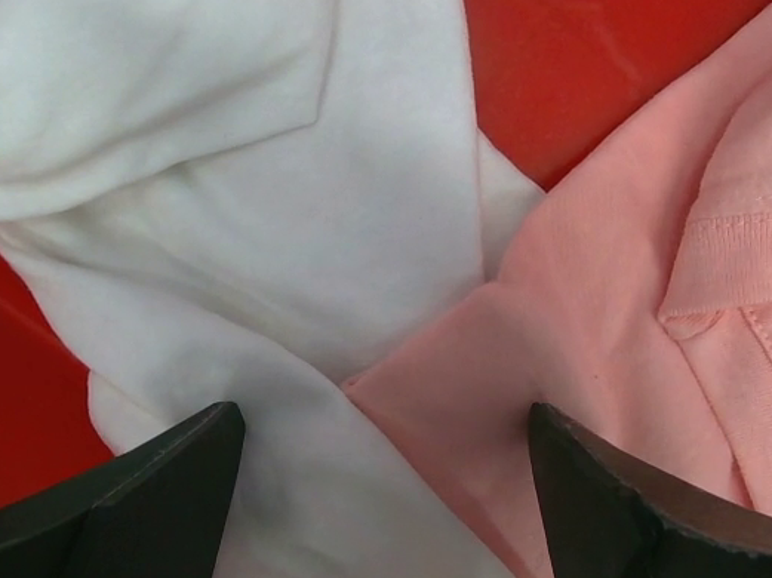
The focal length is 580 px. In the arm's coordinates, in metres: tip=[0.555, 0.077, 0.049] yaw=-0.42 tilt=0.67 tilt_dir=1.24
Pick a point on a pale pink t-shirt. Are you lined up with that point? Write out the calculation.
Pale pink t-shirt: pixel (683, 298)
Spot straight below the gripper: (383, 414)
Error right in the picture ≈ 0.073 m
Error up in the picture ≈ 0.031 m
Picture right, in the arm's axes = (cos(yaw), sin(yaw)) = (cos(-0.42), sin(-0.42)) = (0.913, -0.408)
Picture up, in the arm's axes = (-sin(yaw), cos(yaw)) = (0.408, 0.913)
Move = error right × picture right + error up × picture up = 0.073 × (0.913, -0.408) + 0.031 × (0.408, 0.913) = (0.079, -0.001) m
Goal = tip + move = (0.555, 0.077) + (0.079, -0.001) = (0.634, 0.076) m
Distance to move = √(0.079² + (-0.001)²) = 0.079 m
Lined up (within 0.02 m)? 0.079 ≥ 0.02, so no
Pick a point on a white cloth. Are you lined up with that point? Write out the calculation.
White cloth: pixel (252, 273)
Spot straight below the gripper: (383, 414)
Error right in the picture ≈ -0.032 m
Error up in the picture ≈ 0.036 m
Picture right, in the arm's axes = (cos(yaw), sin(yaw)) = (cos(-0.42), sin(-0.42)) = (0.913, -0.408)
Picture up, in the arm's axes = (-sin(yaw), cos(yaw)) = (0.408, 0.913)
Move = error right × picture right + error up × picture up = -0.032 × (0.913, -0.408) + 0.036 × (0.408, 0.913) = (-0.015, 0.046) m
Goal = tip + move = (0.555, 0.077) + (-0.015, 0.046) = (0.540, 0.123) m
Distance to move = √((-0.015)² + 0.046²) = 0.048 m
Lined up (within 0.02 m)? 0.048 ≥ 0.02, so no
